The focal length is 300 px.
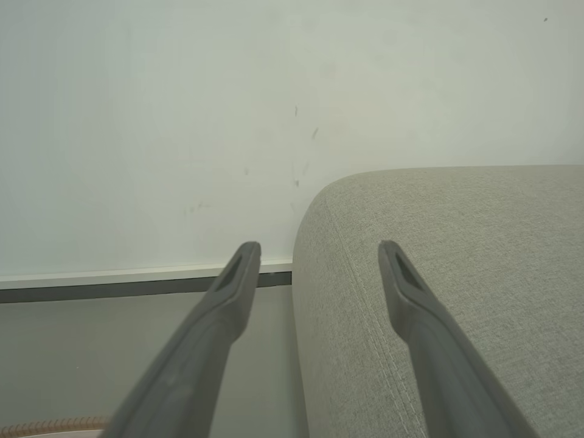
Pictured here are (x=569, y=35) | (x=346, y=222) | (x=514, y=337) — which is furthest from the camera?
(x=569, y=35)

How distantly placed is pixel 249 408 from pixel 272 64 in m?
0.52

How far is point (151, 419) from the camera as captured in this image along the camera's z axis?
0.184ft

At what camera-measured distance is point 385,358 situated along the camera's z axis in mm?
178

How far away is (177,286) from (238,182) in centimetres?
27.2

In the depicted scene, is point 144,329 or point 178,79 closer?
point 178,79

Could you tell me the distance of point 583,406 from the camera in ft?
0.39

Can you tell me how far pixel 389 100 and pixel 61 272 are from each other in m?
0.69

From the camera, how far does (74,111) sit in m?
0.48

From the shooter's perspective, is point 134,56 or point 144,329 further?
point 144,329

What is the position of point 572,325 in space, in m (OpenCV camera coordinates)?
(0.171, 0.065, 0.153)

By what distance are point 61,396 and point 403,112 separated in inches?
28.24

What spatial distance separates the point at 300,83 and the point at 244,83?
83mm

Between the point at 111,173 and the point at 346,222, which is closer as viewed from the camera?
the point at 346,222

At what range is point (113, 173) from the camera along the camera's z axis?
53.0cm

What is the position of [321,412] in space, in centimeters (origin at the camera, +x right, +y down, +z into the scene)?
(2.3, 15.3, 22.1)

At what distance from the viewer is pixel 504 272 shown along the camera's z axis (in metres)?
0.20

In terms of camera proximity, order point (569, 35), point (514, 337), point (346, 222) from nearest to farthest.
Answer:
point (514, 337)
point (346, 222)
point (569, 35)

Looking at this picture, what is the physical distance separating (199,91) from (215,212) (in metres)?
0.20

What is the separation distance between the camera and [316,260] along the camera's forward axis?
311mm

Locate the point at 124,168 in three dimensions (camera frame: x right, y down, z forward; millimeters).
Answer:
(-274, -82, 527)

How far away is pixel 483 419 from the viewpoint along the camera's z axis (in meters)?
0.05

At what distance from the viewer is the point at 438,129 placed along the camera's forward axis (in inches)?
20.29
